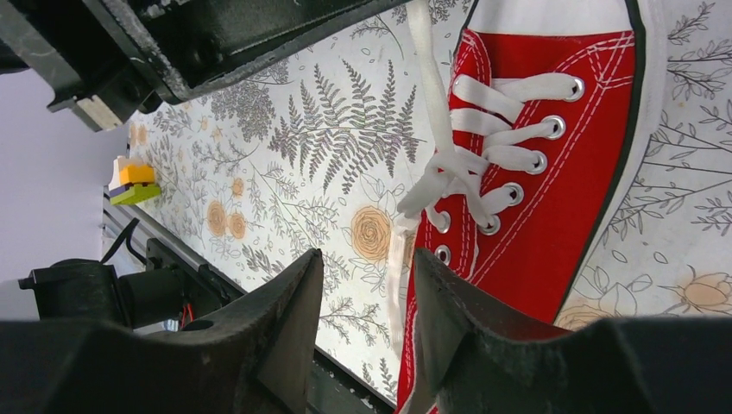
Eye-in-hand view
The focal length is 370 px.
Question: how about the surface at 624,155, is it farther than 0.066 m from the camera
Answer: yep

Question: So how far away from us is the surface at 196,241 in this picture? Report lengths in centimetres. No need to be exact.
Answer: 44 cm

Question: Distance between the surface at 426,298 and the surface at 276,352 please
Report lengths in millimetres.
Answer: 53 mm

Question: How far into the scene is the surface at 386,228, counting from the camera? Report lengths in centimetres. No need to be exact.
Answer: 26 cm

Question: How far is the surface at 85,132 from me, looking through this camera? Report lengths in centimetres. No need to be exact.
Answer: 59 cm

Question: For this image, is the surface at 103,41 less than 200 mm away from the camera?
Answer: yep

